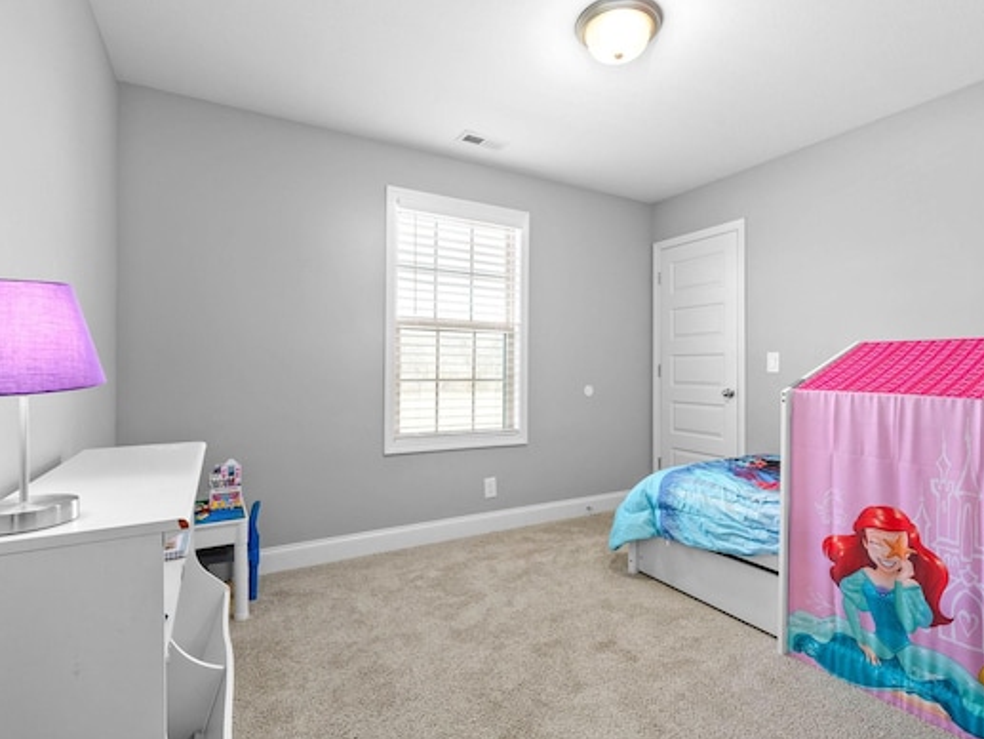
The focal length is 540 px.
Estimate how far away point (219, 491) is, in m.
2.533
